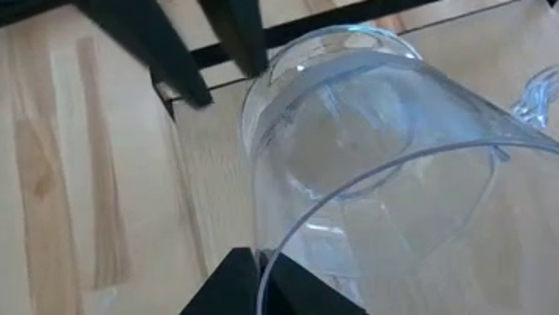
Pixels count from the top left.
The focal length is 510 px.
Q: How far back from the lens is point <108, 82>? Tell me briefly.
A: Its depth is about 450 mm.
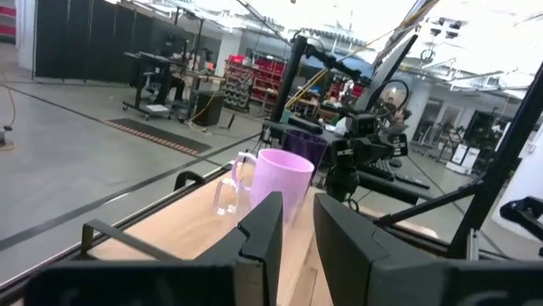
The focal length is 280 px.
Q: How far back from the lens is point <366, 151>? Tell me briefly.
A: Its depth is about 644 mm.
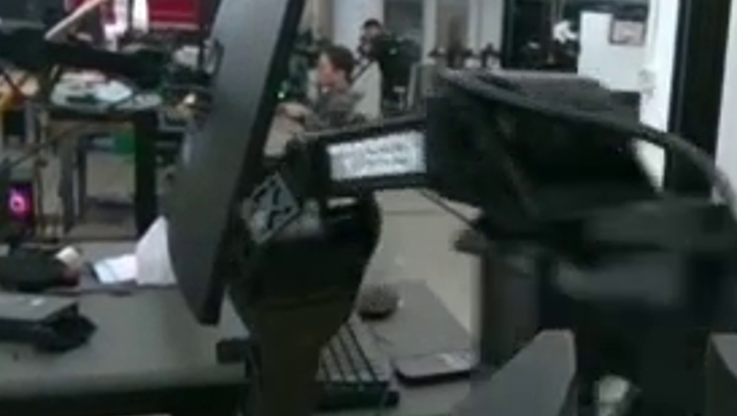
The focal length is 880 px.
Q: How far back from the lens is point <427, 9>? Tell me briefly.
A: Its depth is about 5281 mm.
